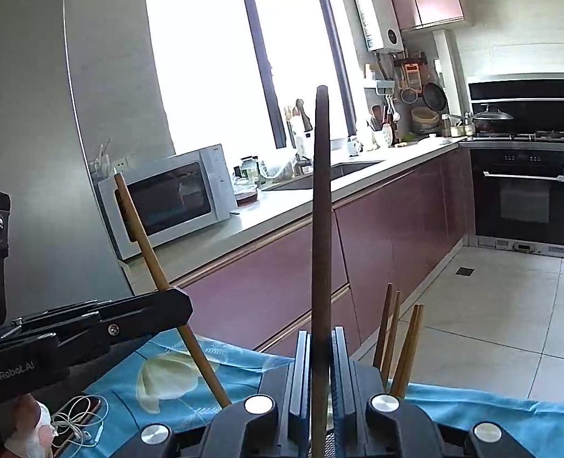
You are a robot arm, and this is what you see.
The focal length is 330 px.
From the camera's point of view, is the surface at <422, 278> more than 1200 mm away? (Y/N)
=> Y
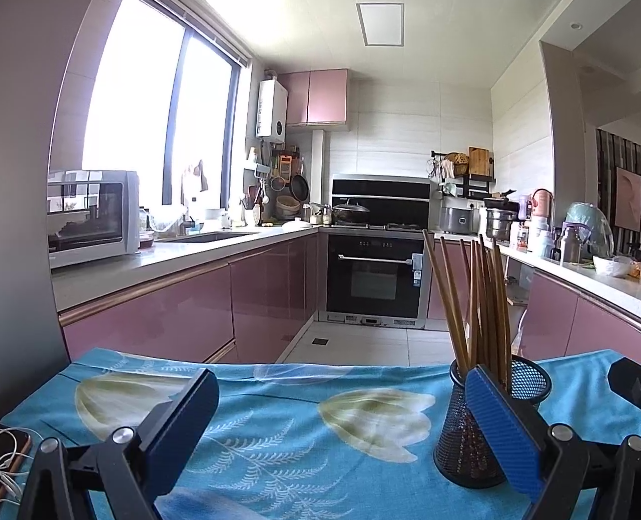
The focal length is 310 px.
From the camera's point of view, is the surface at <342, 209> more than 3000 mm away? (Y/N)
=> N
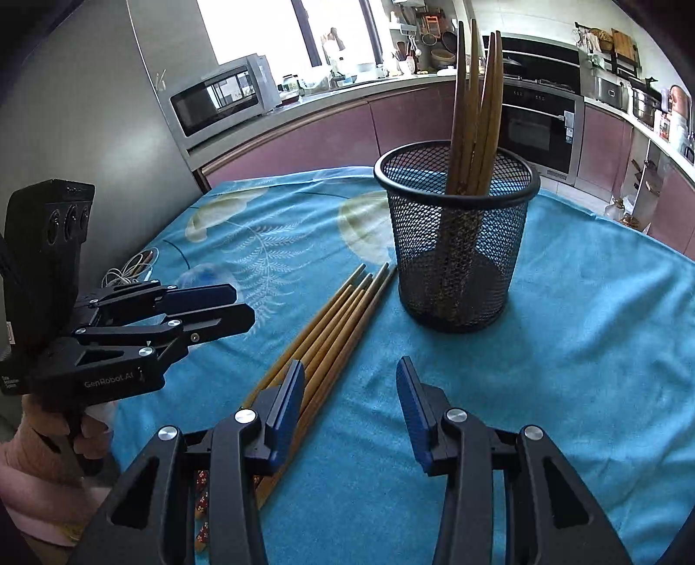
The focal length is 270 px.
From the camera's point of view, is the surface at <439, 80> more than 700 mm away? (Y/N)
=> Y
